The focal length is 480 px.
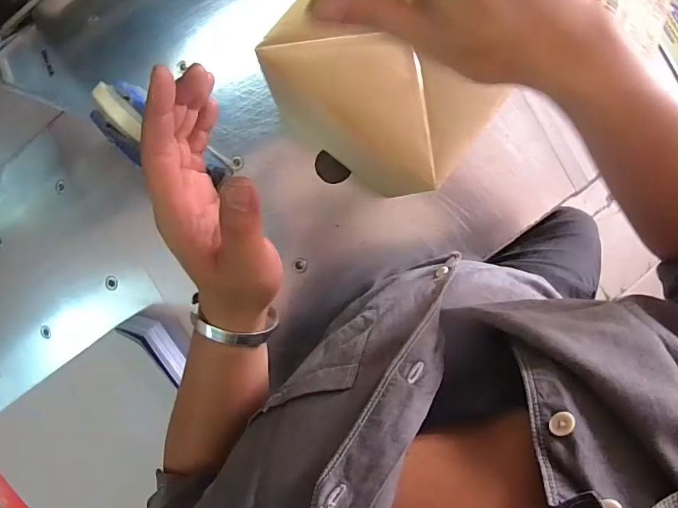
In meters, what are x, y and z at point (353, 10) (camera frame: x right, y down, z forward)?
(0.004, -0.101, 0.180)

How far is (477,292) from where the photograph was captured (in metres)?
0.34

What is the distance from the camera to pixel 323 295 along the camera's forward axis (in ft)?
1.96

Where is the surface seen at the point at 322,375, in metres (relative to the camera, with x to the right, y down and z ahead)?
(-0.011, 0.073, 0.280)

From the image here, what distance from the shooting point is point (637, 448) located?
0.510ft

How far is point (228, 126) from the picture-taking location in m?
0.50

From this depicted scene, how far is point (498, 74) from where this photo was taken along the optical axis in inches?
7.95

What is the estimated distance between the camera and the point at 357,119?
325mm

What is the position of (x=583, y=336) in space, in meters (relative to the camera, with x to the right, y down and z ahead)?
(0.124, 0.045, 0.218)

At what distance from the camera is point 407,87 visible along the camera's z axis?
30.5 centimetres

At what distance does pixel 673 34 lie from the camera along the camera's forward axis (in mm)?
492

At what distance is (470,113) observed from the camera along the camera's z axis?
1.026 ft
